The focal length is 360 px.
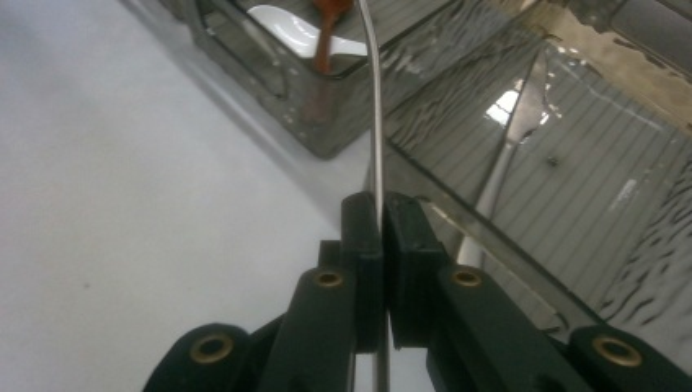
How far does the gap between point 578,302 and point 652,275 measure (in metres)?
0.102

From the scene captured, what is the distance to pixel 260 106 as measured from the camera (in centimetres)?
25.2

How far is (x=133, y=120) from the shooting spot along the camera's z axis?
0.779 ft

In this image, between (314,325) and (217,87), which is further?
(217,87)

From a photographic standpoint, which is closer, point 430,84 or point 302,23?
point 430,84

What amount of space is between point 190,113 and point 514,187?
9.03 inches

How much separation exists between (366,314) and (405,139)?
5.98 inches

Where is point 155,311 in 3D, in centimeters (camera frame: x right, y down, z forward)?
(-10.1, 6.1, 18.7)

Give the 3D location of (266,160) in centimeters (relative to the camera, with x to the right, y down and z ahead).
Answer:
(-5.2, -2.3, 23.4)

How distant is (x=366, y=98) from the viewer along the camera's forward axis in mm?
209

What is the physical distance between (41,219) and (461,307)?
0.789 feet

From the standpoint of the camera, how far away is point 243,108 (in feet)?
0.821

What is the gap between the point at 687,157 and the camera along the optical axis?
27.2 centimetres

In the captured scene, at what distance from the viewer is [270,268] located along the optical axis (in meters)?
0.203

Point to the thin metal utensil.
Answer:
(374, 123)

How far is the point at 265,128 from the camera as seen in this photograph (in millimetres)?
245

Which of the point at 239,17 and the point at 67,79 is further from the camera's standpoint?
the point at 67,79

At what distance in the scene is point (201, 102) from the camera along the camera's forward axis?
0.817ft
